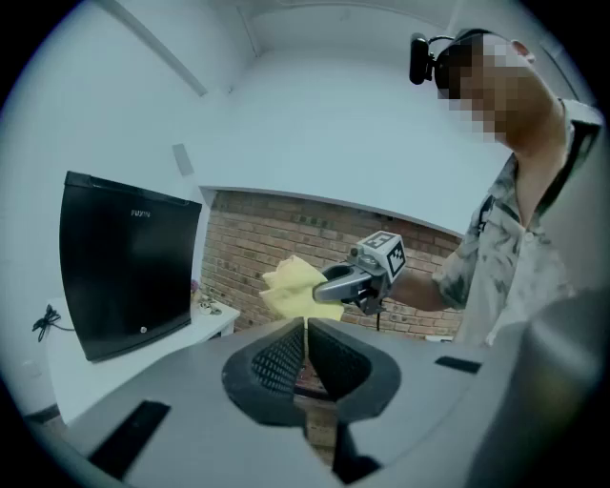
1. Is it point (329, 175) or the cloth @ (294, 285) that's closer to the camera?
cloth @ (294, 285)
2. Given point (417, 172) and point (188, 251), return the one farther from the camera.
point (417, 172)
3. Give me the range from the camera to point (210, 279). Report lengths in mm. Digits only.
978
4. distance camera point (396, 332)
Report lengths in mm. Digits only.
743
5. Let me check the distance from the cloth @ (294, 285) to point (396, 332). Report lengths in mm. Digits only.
952
